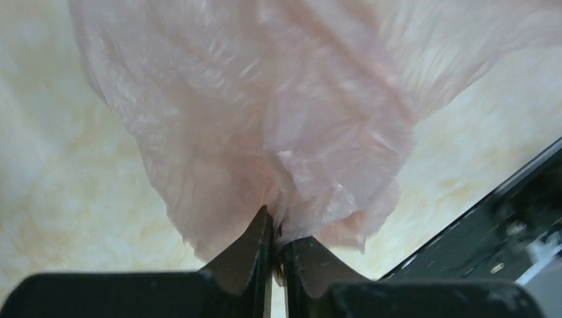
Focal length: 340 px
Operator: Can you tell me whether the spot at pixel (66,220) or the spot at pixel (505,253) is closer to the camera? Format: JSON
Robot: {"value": "spot at pixel (66,220)"}
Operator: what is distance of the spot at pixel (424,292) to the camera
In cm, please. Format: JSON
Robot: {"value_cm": 3.2}
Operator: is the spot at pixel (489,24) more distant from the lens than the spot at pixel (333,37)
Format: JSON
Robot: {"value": true}
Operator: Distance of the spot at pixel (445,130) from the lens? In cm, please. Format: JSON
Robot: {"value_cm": 38.0}
